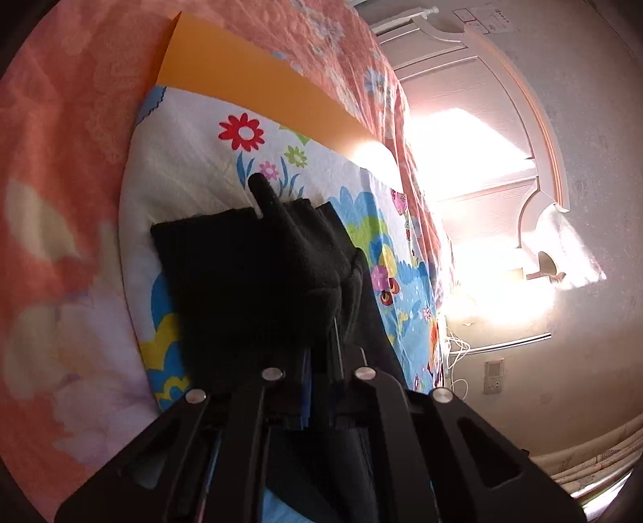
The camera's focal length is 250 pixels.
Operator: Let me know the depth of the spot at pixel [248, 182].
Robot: That's 163 mm.
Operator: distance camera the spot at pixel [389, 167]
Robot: 499 mm from the camera.
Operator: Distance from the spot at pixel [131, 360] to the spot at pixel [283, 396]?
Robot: approx 85 mm
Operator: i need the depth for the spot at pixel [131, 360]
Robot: Close to 90 mm.
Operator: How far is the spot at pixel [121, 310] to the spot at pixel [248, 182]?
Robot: The distance is about 117 mm.
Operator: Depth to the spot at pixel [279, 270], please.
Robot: Maybe 144 mm.
